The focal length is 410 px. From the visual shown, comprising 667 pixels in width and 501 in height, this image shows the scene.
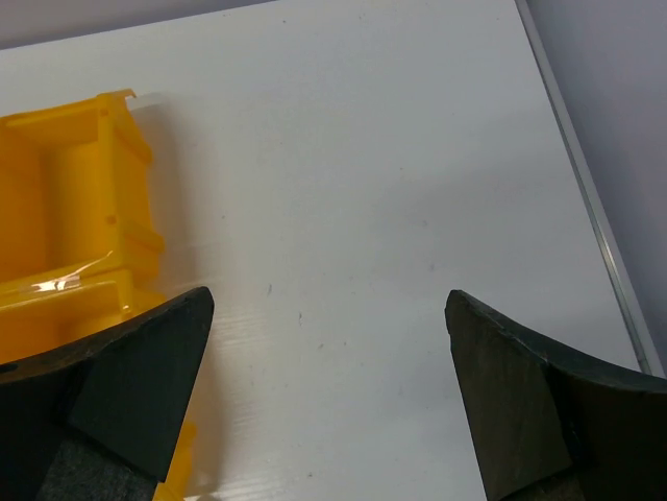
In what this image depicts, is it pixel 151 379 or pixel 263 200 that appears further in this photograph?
pixel 263 200

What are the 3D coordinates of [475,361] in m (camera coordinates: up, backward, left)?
(-0.032, -0.115, -0.038)

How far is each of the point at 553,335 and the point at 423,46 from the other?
296 millimetres

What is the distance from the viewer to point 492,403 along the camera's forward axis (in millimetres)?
102

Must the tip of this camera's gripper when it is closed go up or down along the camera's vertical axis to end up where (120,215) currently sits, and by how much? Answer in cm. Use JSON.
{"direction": "up", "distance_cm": 4.2}

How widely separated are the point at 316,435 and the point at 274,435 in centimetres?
3.4

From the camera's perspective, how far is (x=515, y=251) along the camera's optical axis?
356mm

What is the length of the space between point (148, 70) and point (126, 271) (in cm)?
23.0

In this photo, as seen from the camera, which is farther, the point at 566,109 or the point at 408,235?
the point at 566,109

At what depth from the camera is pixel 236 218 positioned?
367 mm

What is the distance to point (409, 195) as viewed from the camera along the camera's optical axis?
36.9 centimetres

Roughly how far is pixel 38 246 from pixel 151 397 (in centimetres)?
32.7

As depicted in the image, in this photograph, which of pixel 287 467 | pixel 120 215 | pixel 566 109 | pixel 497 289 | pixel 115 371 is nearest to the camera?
pixel 115 371

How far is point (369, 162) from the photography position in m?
0.376

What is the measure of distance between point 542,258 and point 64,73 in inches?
19.22

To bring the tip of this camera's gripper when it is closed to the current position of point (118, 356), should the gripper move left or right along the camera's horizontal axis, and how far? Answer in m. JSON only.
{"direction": "left", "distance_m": 0.044}

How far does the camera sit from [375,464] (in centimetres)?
32.1

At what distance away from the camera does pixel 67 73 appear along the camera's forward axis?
0.402 m

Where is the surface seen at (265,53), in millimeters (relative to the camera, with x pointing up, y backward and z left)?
(192, -403, 76)

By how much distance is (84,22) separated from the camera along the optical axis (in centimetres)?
39.8

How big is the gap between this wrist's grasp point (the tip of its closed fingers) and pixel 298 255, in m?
0.212

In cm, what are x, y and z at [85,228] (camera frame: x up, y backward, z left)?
(1.8, -36.3, 22.9)

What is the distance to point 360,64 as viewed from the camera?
39.9 centimetres

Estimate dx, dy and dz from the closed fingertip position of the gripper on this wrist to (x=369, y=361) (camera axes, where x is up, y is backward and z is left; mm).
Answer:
(-75, -189, -28)

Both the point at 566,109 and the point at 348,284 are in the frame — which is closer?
the point at 348,284

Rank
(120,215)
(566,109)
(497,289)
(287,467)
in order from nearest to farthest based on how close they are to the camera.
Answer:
(120,215), (287,467), (497,289), (566,109)

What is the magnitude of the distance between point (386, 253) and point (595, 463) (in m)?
0.296
